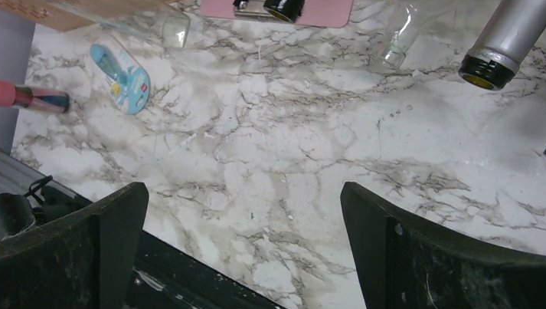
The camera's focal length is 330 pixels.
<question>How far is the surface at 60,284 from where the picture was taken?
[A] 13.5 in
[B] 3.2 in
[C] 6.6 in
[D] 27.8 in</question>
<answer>[B] 3.2 in</answer>
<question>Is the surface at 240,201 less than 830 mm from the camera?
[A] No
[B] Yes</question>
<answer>[B] Yes</answer>
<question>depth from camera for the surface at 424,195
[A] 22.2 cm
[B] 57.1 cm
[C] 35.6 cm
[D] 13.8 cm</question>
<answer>[C] 35.6 cm</answer>
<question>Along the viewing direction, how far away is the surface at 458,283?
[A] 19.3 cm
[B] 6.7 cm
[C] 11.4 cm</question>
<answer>[B] 6.7 cm</answer>
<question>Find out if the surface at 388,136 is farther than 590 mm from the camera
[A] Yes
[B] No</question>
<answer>[B] No</answer>
